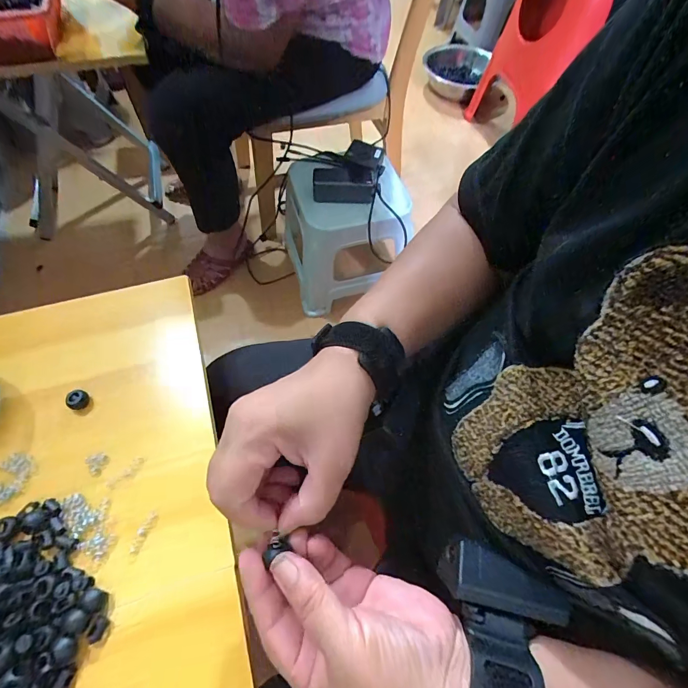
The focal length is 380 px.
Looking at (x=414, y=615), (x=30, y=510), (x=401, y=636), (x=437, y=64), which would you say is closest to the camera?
(x=401, y=636)

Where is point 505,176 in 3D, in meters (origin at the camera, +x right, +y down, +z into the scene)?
(0.120, -0.125, 0.281)

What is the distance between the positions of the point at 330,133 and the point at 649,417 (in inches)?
38.15

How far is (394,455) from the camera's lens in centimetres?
27.2

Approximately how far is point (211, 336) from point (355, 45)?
27.26 inches

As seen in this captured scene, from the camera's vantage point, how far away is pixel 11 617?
25.3 centimetres

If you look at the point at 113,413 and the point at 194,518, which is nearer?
the point at 194,518

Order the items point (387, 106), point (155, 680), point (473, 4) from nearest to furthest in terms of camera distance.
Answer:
point (155, 680) → point (387, 106) → point (473, 4)

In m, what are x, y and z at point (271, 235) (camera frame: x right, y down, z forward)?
(-0.221, -0.330, 1.139)

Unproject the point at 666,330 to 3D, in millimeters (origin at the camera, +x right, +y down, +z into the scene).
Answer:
(148, -6, 172)

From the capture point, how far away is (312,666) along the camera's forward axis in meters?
0.196

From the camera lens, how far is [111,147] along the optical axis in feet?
4.368

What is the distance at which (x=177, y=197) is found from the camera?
122.4 centimetres

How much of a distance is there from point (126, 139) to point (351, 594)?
4.946 ft

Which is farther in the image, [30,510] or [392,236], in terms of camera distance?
[392,236]

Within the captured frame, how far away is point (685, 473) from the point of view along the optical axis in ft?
0.524

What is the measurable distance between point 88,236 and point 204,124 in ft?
1.719

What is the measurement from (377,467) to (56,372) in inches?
12.86

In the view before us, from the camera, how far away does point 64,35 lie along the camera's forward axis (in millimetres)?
664

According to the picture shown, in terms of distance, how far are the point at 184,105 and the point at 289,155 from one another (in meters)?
0.247

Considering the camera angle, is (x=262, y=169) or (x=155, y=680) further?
(x=262, y=169)

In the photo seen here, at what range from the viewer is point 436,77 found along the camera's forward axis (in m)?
1.364

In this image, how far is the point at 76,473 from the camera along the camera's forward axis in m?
0.315
